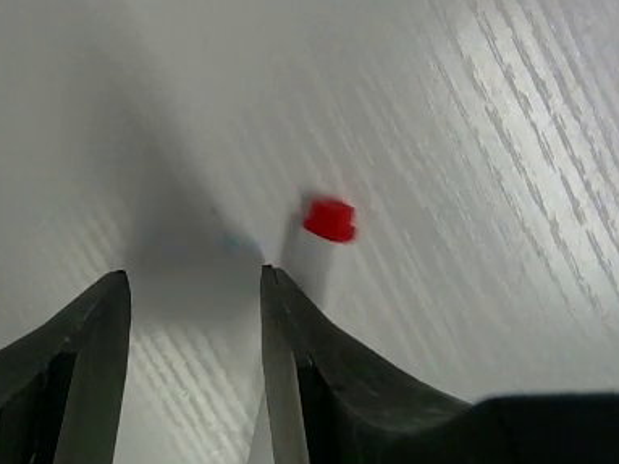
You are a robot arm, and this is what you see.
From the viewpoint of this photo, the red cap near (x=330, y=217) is 14.8 centimetres away.
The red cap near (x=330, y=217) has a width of 1.2 centimetres.
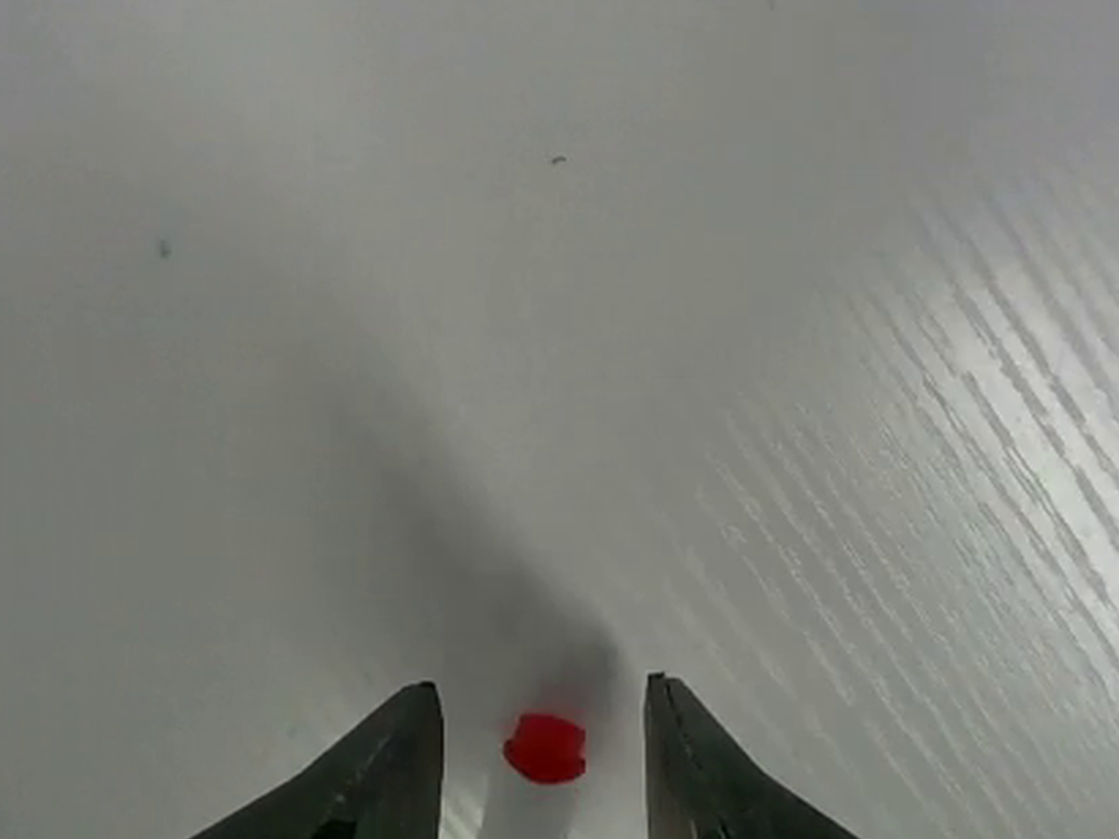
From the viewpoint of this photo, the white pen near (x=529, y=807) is 16.9 centimetres away.
